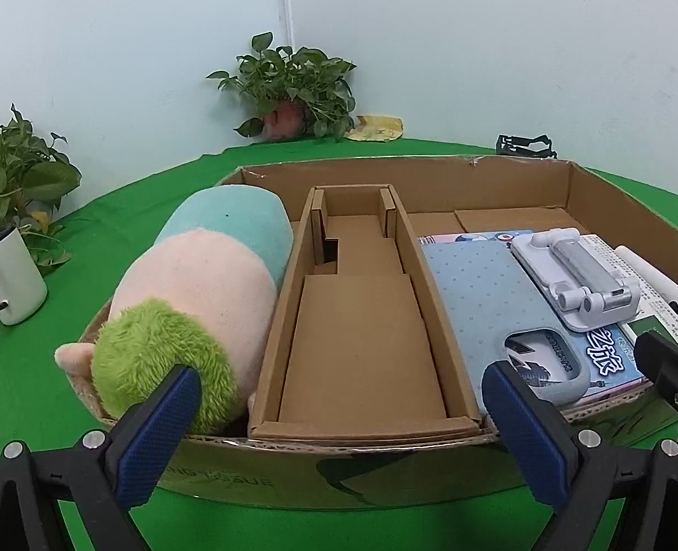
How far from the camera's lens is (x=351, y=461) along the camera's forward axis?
97mm

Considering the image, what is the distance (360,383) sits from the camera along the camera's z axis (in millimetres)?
144

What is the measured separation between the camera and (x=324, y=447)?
98mm

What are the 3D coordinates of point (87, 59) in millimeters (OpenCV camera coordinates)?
(-650, -549, 559)

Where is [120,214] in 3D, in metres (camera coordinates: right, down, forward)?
(-0.445, -0.121, 0.582)

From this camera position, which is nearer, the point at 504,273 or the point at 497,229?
the point at 504,273

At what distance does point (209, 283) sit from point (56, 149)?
861 millimetres

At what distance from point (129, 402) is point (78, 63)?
941mm

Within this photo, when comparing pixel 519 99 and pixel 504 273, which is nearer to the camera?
pixel 504 273

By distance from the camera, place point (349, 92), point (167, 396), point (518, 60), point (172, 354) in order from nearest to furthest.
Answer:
1. point (167, 396)
2. point (172, 354)
3. point (518, 60)
4. point (349, 92)

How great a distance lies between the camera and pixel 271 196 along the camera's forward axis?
23.0 cm

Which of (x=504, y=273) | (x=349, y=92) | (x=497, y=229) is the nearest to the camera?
(x=504, y=273)

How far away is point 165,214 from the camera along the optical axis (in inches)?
21.09

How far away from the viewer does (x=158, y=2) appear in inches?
24.93

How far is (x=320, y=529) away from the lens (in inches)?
4.95

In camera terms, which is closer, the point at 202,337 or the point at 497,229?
the point at 202,337

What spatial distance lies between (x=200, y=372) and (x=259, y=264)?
74 mm

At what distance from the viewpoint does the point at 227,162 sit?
856 mm

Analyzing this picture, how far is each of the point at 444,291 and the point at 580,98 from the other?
809mm

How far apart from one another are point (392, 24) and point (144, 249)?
913 millimetres

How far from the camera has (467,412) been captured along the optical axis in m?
0.105

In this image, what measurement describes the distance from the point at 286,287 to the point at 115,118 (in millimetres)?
887

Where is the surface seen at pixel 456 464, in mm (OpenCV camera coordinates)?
(41, 66, 101)
